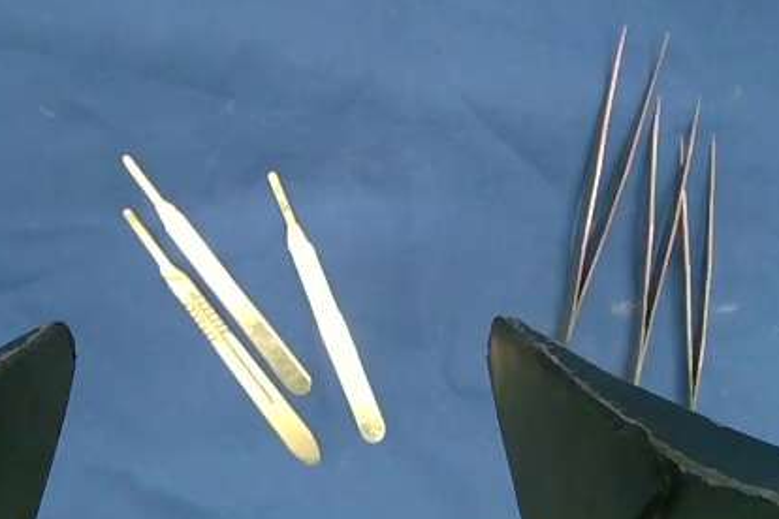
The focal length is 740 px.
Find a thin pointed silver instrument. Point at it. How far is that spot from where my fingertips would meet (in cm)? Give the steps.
Where the fingertips would meet: pixel (282, 332), depth ≈ 14.8 cm
Thin pointed silver instrument: pixel (266, 397), depth ≈ 31.7 cm
Ahead = object depth − fingertip depth = 31.7 − 14.8 = 16.9 cm
Right of the fingertips ≈ -1.6 cm
Down from the fingertips ≈ 5.6 cm
Total distance = √(ahead² + right² + down²) = √(16.9² + (-1.6)² + 5.6²) = 17.9 cm
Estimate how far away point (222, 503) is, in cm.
32.5
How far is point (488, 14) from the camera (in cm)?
28.9
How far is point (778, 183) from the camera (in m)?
0.304
